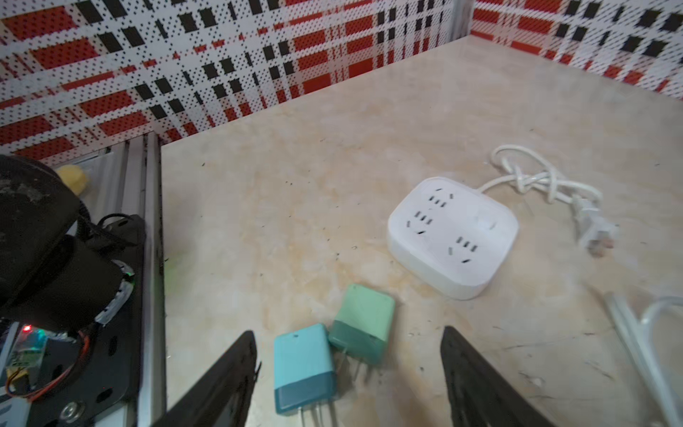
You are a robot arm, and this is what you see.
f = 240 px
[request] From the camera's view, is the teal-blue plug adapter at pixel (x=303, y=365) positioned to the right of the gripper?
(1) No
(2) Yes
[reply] 1
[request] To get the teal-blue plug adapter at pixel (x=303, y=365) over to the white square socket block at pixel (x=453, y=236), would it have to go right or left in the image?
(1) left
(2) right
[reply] 2
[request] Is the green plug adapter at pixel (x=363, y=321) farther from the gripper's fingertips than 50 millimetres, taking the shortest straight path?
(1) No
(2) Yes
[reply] 2
